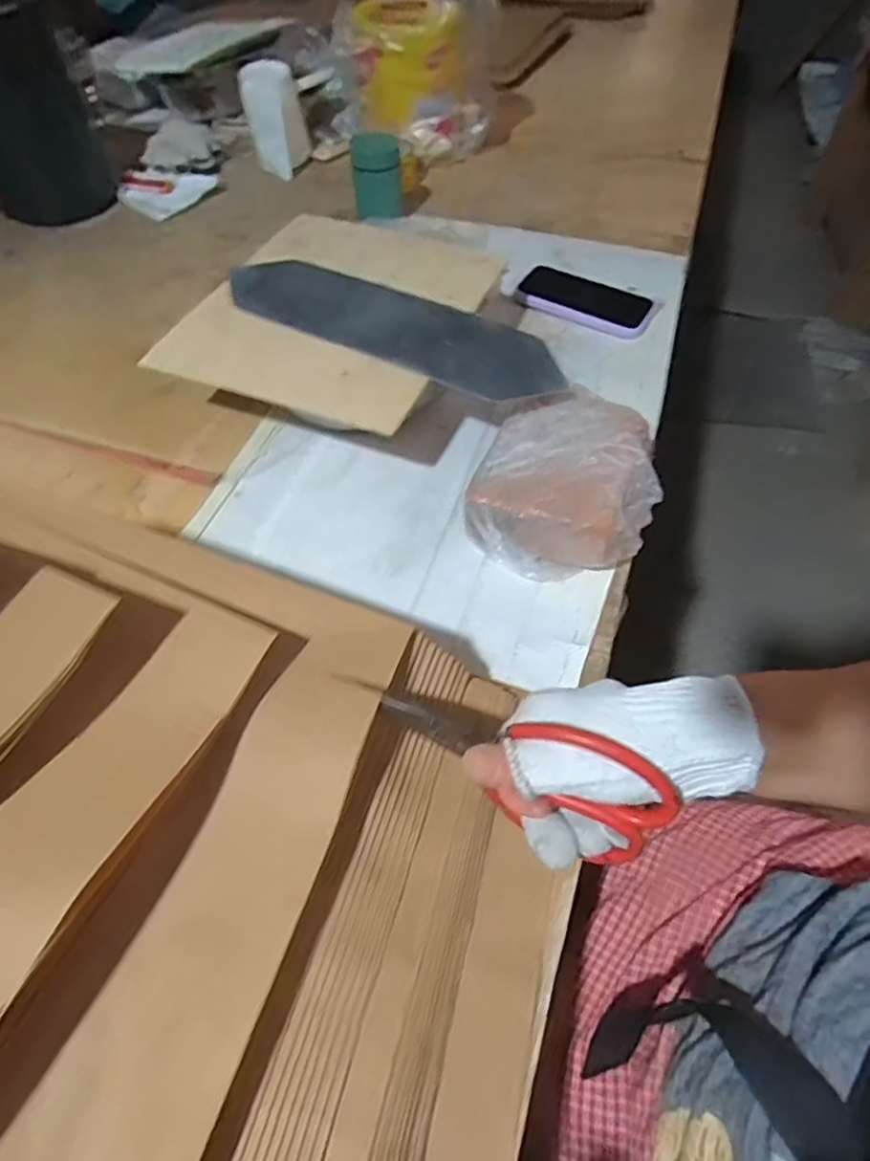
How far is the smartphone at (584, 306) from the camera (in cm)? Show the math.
Edges: (519, 283), (648, 324)
Real size parallel to the image plane ≈ 15.5 cm
Apparent size = √((648 - 519)² + (324 - 283)²) = 135 px
Focal length ≈ 640 px
Depth = focal length × real size / apparent size = 640 × 15.5 / 135 = 73.5 cm
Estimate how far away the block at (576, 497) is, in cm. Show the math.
Edges: (466, 491), (662, 489)
Real size parallel to the image plane ≈ 15.9 cm
Apparent size = √((662 - 466)² + (491 - 489)²) = 196 px
Depth = focal length × real size / apparent size = 640 × 15.9 / 196 = 51.9 cm
